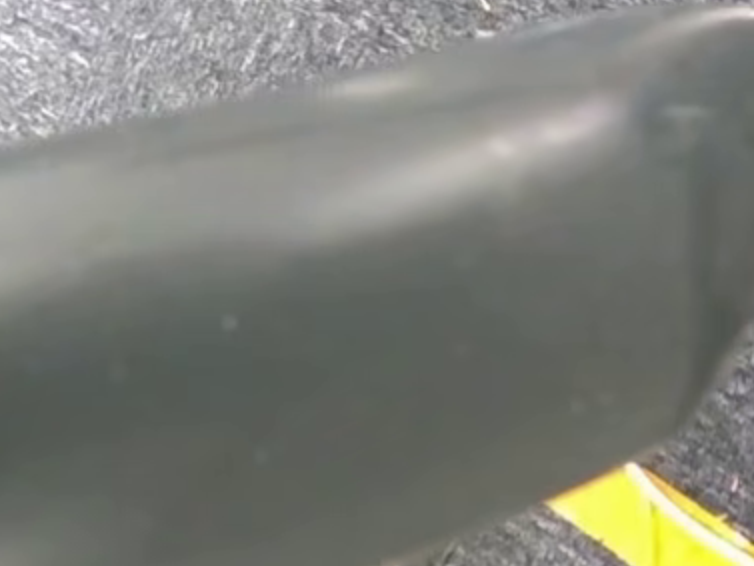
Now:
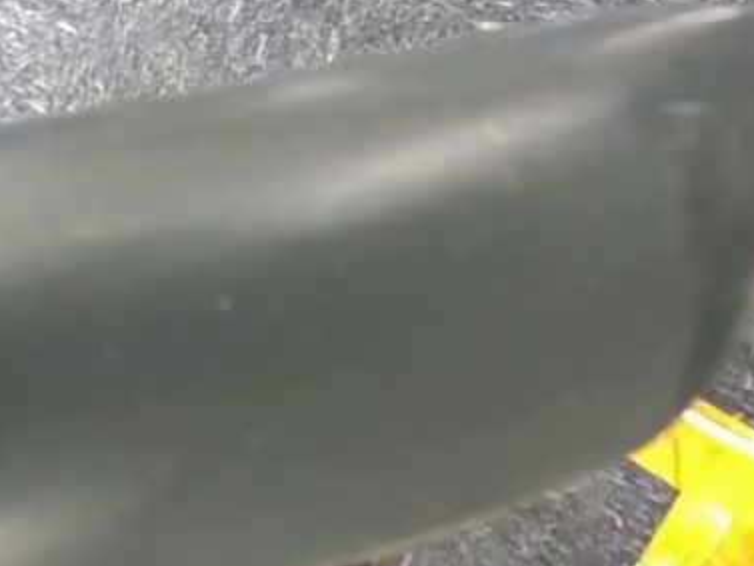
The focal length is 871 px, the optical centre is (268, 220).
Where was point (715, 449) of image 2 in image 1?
[695, 548]
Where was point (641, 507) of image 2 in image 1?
out of view
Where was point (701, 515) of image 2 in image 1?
out of view
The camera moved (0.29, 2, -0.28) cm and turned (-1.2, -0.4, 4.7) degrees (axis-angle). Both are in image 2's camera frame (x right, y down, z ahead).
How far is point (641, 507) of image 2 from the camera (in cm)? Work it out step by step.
Same point in image 1: out of view, so can't triangulate
Depth ~ 41.7 cm
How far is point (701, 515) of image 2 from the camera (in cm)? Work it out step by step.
Same point in image 1: out of view, so can't triangulate
Depth ~ 40.5 cm
